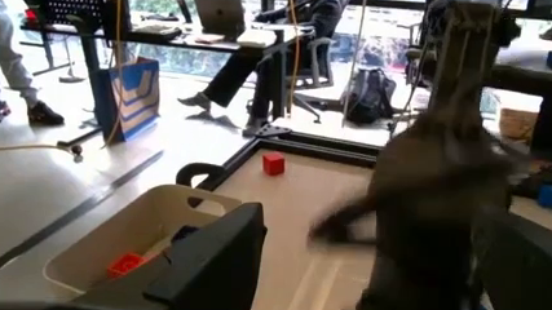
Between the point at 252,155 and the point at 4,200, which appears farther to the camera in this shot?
the point at 4,200

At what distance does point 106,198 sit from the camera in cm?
232.5

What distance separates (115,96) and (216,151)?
78.2 cm

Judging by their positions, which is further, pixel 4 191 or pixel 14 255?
pixel 4 191

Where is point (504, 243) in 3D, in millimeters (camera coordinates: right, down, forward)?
(49, 19, 84)

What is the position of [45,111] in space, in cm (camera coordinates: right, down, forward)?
(-166.9, -31.7, 321.6)

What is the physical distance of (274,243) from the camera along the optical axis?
1.922 feet

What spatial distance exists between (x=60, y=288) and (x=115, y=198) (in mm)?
2023

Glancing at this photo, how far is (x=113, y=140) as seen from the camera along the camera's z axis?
2982 millimetres

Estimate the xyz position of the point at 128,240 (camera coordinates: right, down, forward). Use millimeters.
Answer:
(-180, 106, 535)

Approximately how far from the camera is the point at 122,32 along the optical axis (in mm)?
2310

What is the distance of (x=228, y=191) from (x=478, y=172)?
559 millimetres

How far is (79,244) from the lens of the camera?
1.530 ft

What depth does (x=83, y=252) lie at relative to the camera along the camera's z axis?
1.550ft

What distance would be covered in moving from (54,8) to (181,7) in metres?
0.700

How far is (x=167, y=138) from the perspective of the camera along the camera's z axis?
9.853ft

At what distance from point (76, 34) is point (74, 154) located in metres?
0.768

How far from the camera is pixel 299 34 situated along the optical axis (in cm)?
239.1

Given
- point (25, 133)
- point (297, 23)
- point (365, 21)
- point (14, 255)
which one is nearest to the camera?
point (14, 255)

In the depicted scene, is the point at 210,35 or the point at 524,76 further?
the point at 210,35

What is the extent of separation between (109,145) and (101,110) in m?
0.266

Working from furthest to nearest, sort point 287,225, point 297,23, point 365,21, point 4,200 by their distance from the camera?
1. point 365,21
2. point 297,23
3. point 4,200
4. point 287,225

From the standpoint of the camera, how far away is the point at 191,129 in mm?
3134
